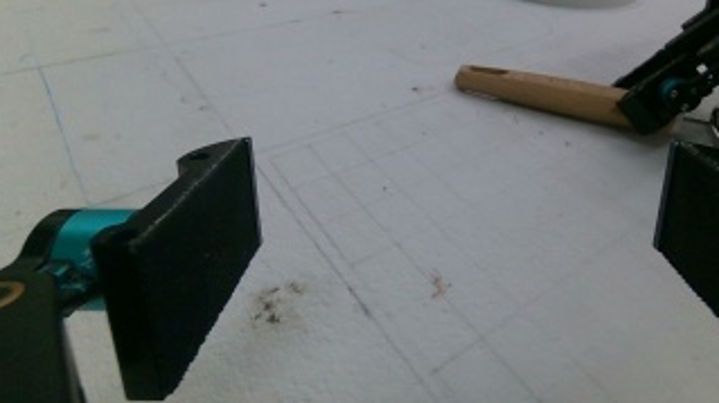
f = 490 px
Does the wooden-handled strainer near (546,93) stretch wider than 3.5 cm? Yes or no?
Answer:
No.
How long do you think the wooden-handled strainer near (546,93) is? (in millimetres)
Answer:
95 mm.
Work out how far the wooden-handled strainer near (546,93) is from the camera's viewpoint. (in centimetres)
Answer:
28.1 cm.
